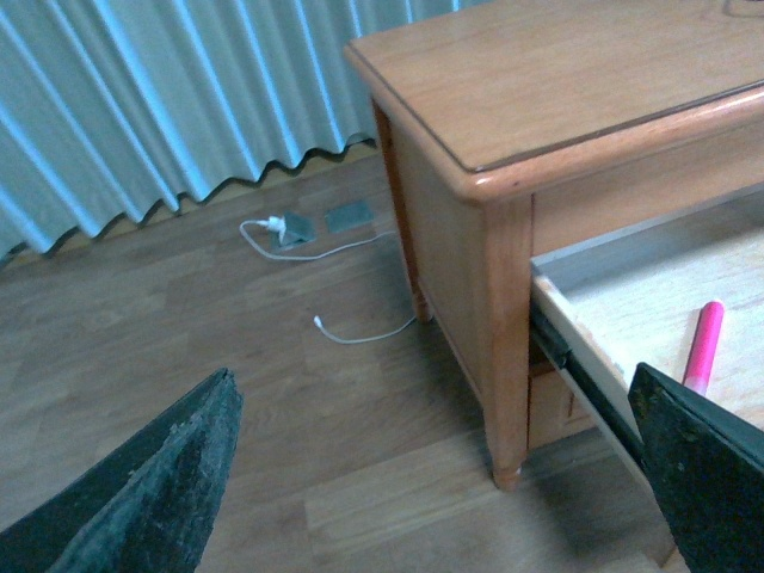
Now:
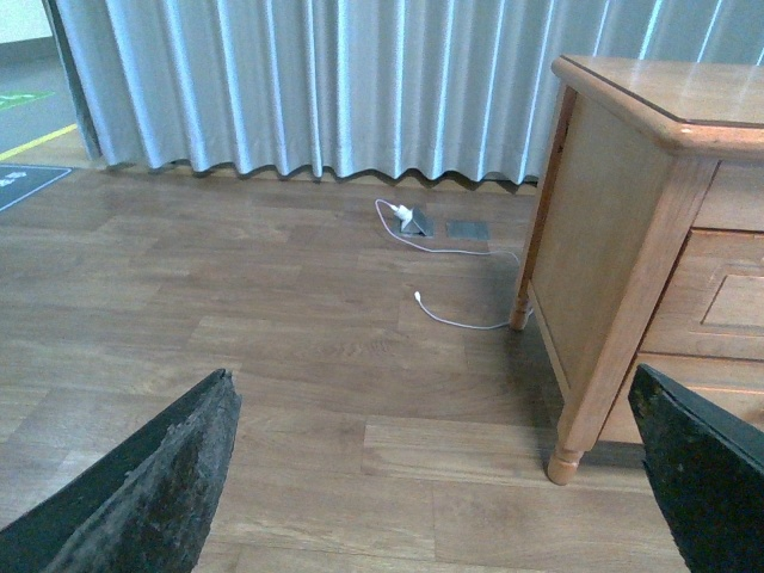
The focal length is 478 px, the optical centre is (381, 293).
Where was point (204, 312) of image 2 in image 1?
[97, 434]
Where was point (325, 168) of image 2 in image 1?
[180, 196]
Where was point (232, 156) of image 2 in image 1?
[74, 221]
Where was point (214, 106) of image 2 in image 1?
[22, 181]
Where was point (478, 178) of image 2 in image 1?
[340, 149]
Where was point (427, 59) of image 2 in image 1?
[235, 46]
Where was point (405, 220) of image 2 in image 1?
[280, 231]
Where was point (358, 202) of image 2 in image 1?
[228, 225]
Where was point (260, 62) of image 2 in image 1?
[49, 115]
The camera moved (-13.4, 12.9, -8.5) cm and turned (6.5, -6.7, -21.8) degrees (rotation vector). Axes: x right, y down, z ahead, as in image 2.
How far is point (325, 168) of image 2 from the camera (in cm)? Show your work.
In image 1: (180, 196)
Lens distortion: small
With the camera's turn undone = (180, 196) rotated by (-6.5, 6.7, 21.8) degrees = (282, 199)
Disparity in x = 282 − 325 = -43 px
Pixels from centre = 282 − 381 = -99 px
Depth = (focal length × move right − pixels from centre × move ahead) / disparity = (478 × (-13.4) − (-99) × (-8.5)) / (-43) = (-6405.2 − 841.5) / (-43) = -7246.7 / (-43) = 168.5 cm
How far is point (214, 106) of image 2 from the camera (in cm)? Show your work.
In image 1: (22, 181)
Lens distortion: small
With the camera's turn undone = (22, 181) rotated by (-6.5, 6.7, 21.8) degrees = (160, 139)
Disparity in x = 160 − 214 = -54 px
Pixels from centre = 160 − 381 = -221 px
Depth = (focal length × move right − pixels from centre × move ahead) / disparity = (478 × (-13.4) − (-221) × (-8.5)) / (-54) = (-6405.2 − 1878.5) / (-54) = -8283.7 / (-54) = 153.4 cm
